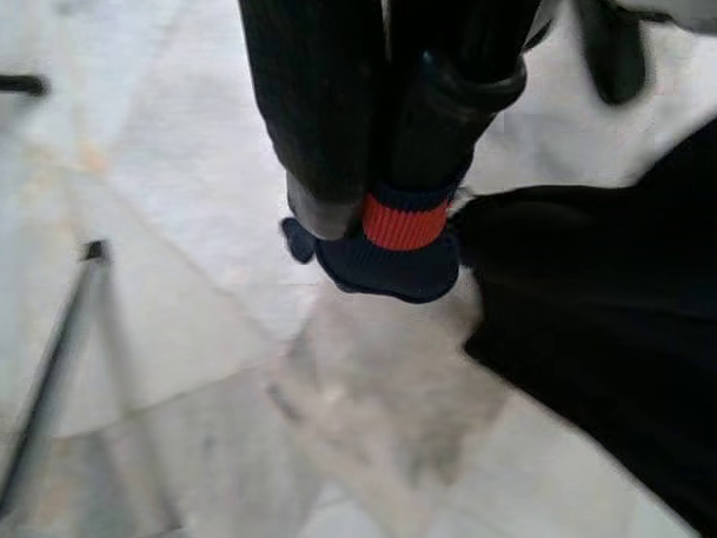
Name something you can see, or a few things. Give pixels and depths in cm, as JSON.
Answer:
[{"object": "marble floor", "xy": [190, 372], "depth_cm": 62.6}]

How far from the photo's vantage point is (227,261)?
60.9 cm

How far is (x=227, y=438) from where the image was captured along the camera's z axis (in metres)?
0.642

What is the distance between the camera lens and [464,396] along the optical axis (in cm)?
65.1

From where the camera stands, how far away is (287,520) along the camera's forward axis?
2.185 ft

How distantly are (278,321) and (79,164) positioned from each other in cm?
31.8

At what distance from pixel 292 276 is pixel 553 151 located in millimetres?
373

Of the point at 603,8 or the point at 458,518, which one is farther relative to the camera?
the point at 458,518

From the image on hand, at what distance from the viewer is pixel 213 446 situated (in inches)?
25.31

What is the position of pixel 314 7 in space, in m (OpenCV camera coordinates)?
(-0.007, -0.044, 0.079)

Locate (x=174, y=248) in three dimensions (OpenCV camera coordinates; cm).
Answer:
(-23.6, -2.6, 60.3)

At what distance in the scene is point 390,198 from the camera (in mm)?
74

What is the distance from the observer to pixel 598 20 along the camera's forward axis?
0.579 m

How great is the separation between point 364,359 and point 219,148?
1.086ft

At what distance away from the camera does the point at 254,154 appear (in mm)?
593

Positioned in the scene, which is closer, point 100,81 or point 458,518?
point 100,81

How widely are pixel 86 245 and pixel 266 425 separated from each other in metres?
0.332
